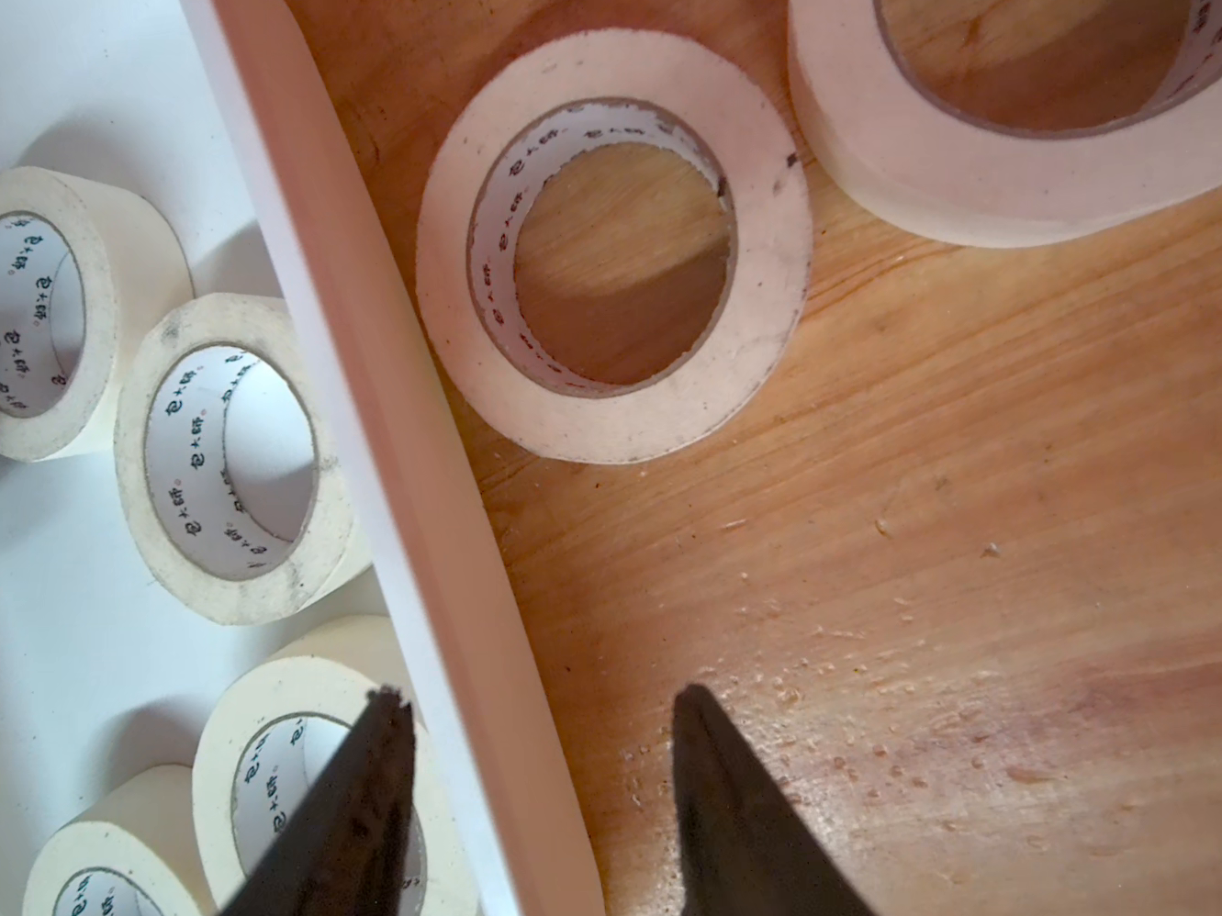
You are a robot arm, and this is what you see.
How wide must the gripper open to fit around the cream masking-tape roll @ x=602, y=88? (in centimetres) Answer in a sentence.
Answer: I'd say 11.5 centimeters.
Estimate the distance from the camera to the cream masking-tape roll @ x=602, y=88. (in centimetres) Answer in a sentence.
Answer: I'd estimate 17.7 centimeters.
